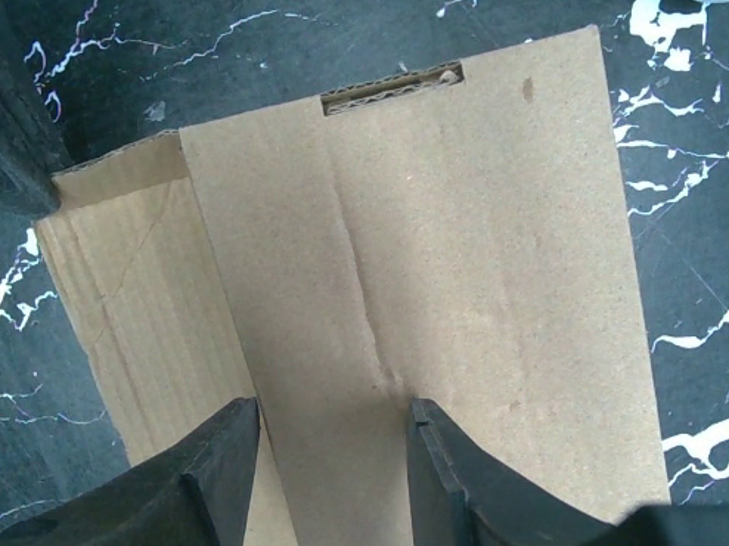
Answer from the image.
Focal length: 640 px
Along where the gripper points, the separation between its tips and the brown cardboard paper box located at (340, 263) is 2.0 centimeters.
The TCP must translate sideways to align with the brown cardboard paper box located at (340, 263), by 0.3 centimeters right.
